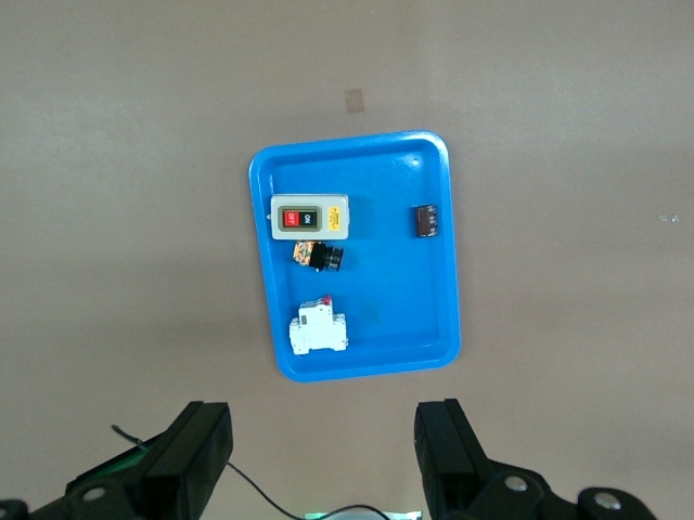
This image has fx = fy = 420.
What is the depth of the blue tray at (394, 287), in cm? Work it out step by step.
Actual span ≈ 32.8 cm
Edge pixels: (345, 139), (371, 374)
Span in pixels = √((371 − 345)² + (374 − 139)²) = 236 px
Depth = focal length × actual span / span in pixels = 420 × 32.8 / 236 = 58.4 cm
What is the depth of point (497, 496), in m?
0.116
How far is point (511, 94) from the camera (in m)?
0.562
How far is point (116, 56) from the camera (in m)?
0.546
